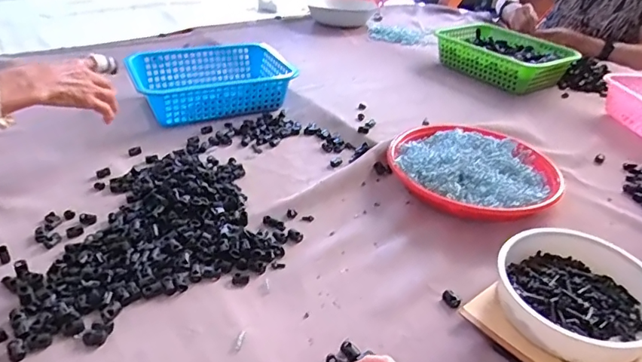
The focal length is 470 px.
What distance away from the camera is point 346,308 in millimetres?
520

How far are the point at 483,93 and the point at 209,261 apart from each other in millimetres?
752

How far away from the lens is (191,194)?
63.2 centimetres

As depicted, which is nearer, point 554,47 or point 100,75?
point 100,75

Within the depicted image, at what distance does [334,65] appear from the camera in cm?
112.1

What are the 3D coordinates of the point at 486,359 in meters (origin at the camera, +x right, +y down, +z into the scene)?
(0.166, 0.179, 0.469)

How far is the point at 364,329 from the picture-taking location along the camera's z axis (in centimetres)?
49.7

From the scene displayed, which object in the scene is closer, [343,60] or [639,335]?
[639,335]

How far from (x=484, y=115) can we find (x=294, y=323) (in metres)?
0.68

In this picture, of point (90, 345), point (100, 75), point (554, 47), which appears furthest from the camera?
point (554, 47)

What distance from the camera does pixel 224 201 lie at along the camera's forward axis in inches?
25.31

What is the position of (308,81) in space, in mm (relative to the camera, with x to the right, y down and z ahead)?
(-27, -218, 1022)

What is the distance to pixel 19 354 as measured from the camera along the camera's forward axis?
440 millimetres

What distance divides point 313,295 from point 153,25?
1160 mm

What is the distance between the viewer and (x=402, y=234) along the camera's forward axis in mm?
628

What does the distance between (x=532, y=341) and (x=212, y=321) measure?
0.33 metres

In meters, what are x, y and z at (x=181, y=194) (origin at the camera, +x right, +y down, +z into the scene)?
(-0.187, 0.019, 0.630)

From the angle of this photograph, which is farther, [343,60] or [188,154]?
[343,60]

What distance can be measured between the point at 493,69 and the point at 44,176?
2.999 feet

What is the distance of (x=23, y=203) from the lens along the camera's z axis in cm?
63.9

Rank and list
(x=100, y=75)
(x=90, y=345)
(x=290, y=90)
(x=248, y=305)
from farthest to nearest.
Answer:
(x=290, y=90), (x=100, y=75), (x=248, y=305), (x=90, y=345)

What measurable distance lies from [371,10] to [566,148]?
837mm

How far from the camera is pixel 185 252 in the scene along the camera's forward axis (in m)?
0.55
